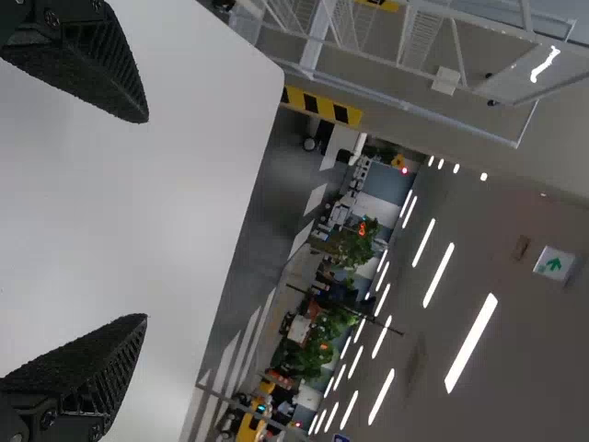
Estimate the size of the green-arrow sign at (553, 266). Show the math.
True span ≈ 23.6 cm
Edges: (548, 278), (561, 251)
Span in the image = √((561 - 548)² + (278 - 251)²) = 30 px
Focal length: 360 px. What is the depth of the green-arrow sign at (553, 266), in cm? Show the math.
Distance = focal length · true span / span in the image = 360 · 23.6 / 30 = 283.2 cm
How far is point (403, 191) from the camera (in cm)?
1415.2
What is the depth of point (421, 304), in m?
6.962
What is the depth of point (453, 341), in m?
4.723
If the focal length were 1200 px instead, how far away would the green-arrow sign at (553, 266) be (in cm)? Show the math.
Distance = focal length · true span / span in the image = 1200 · 23.6 / 30 = 944.0 cm
